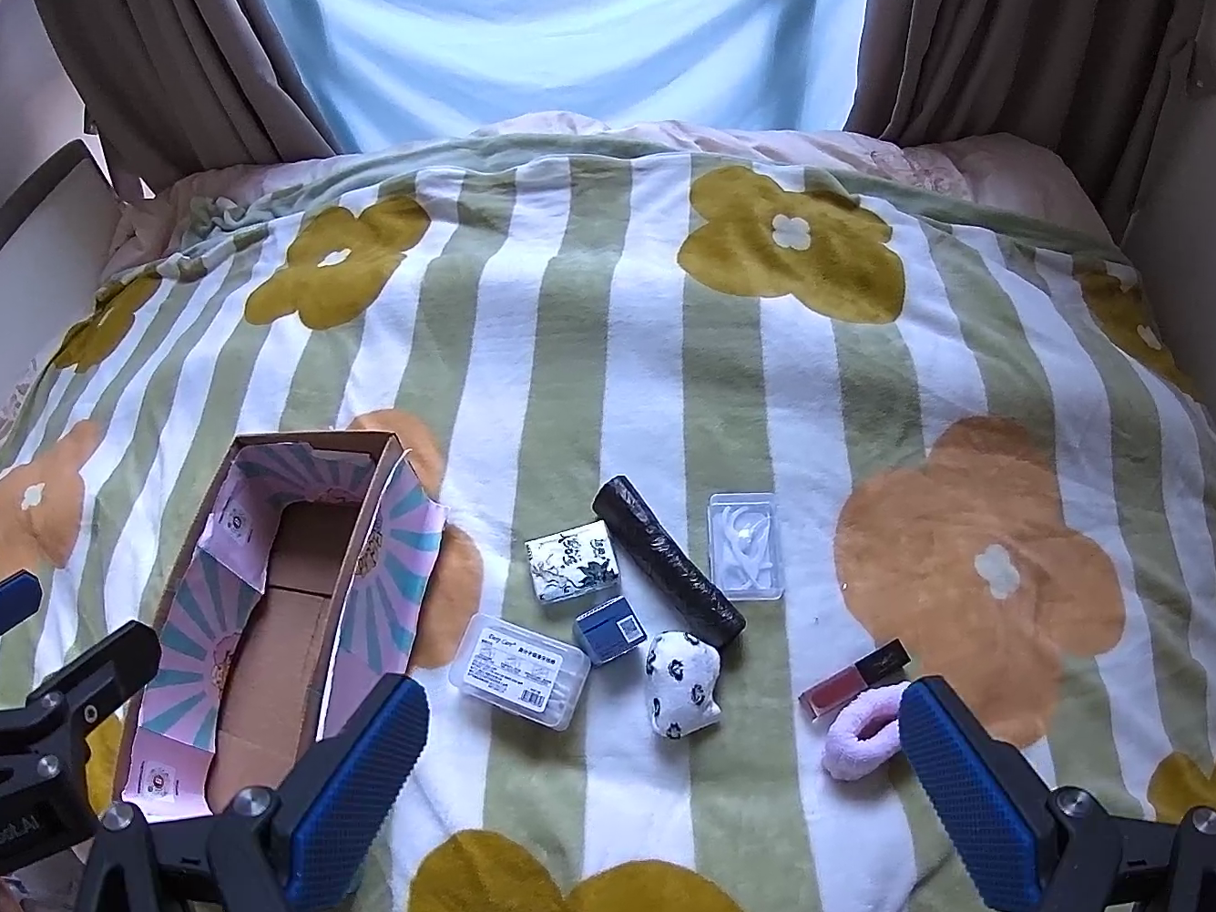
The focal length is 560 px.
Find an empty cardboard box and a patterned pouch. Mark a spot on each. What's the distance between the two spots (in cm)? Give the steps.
Empty cardboard box: pixel (273, 621), depth: about 38.0 cm
Patterned pouch: pixel (680, 685), depth: about 34.3 cm
Offset across the image: about 33.8 cm
Depth offset = 38.0 - 34.3 = 3.7 cm
Distance = sqrt(offset across the image^2 + depth offset^2) = sqrt(33.8^2 + 3.7^2) = 34.0 cm
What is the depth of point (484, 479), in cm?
45.0
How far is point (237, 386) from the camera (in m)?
0.479
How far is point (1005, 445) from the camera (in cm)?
42.4
